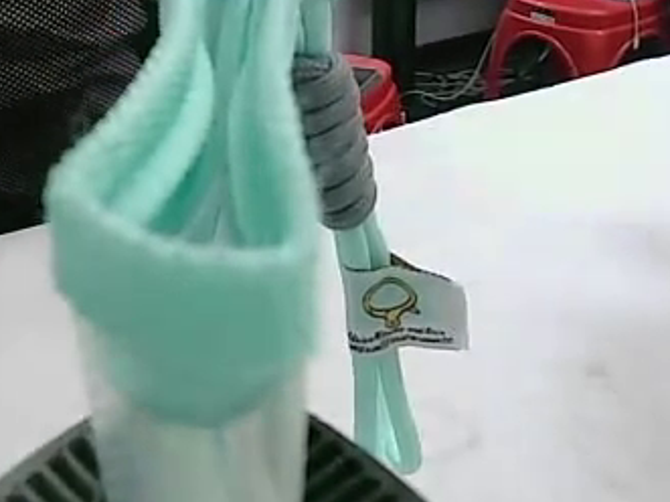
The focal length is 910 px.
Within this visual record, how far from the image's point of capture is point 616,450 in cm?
33.4

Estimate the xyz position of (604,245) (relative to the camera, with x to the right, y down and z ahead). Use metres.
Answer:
(0.123, -0.003, 0.442)

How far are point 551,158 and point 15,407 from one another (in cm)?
31.2

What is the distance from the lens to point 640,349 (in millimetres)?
379

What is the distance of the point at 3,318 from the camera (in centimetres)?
40.4

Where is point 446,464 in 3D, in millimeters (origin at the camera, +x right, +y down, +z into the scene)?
(38, 74, 328)

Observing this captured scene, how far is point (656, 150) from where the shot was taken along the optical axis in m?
0.518

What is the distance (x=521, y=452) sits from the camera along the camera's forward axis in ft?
1.093

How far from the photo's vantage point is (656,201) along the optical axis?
47.3cm

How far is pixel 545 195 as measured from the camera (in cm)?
48.3

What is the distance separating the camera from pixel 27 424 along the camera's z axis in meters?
0.347

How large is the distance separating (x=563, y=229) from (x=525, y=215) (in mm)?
21

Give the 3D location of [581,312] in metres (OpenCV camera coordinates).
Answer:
(0.103, 0.026, 0.400)

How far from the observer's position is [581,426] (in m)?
0.344

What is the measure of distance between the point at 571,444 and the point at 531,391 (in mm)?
29
